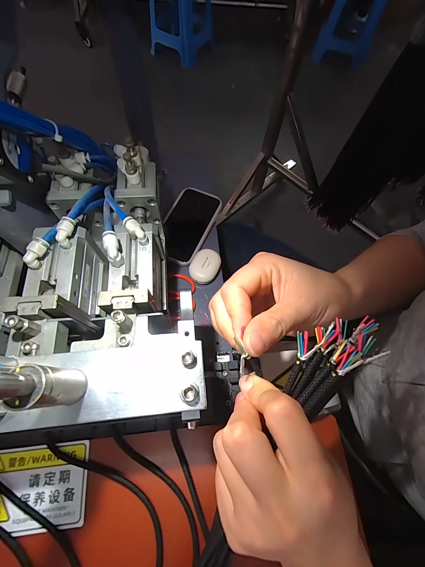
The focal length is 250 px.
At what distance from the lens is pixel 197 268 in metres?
0.392

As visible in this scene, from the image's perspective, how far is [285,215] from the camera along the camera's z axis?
1365 mm

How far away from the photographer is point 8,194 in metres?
0.207

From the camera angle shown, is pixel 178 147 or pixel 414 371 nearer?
pixel 414 371

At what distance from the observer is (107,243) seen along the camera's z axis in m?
0.214

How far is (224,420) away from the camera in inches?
8.38

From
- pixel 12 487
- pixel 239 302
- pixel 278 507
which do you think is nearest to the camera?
pixel 278 507

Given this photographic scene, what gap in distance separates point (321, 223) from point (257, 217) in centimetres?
35.9

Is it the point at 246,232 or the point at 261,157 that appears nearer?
the point at 246,232

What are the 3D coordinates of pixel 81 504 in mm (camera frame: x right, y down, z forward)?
(-99, 167, 187)

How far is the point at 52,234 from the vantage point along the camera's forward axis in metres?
0.226

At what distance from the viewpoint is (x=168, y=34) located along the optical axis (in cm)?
157.1

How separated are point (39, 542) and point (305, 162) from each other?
1159mm

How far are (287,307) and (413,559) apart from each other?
39.4cm

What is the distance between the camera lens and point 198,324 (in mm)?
376

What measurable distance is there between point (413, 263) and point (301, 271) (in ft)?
0.534

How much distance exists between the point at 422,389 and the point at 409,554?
11.40 inches

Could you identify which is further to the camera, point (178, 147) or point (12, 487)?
point (178, 147)

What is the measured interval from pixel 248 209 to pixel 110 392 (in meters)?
1.223

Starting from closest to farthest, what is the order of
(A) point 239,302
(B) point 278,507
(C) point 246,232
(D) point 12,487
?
(B) point 278,507
(A) point 239,302
(D) point 12,487
(C) point 246,232

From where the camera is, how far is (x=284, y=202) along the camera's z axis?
135.8 centimetres

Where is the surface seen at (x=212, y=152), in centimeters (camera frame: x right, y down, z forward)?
(0.1, -90.4, 170.4)

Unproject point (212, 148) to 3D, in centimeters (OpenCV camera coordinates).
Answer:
(-0.1, -91.7, 168.6)
